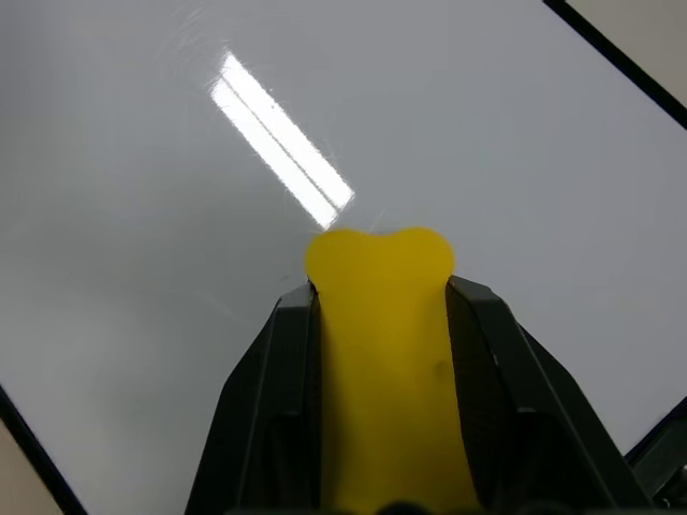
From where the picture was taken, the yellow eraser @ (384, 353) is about 8.8 cm away.
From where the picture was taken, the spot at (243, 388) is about 6.6 cm away.
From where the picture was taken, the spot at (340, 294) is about 9.2 cm away.
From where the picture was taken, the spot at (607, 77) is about 12.0 cm away.
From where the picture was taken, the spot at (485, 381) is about 6.9 cm away.
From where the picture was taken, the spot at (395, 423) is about 8.4 cm away.
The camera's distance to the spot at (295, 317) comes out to 7.9 cm.
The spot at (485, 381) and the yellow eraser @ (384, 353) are 2.3 cm apart.
